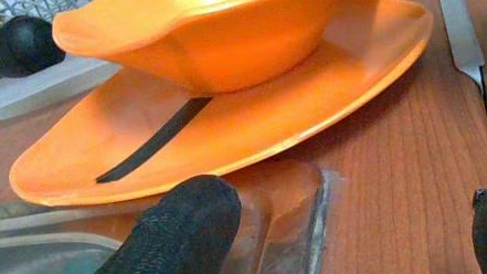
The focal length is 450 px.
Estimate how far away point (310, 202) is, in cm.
17.2
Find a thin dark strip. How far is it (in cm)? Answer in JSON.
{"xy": [191, 108], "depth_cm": 25.6}
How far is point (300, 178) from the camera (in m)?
0.18
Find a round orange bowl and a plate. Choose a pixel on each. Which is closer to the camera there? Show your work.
Round orange bowl: pixel (237, 11), depth ≈ 17.6 cm
Plate: pixel (376, 37), depth ≈ 25.1 cm
Comparison: 17.6 < 25.1
Closer: round orange bowl
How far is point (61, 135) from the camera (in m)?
0.26
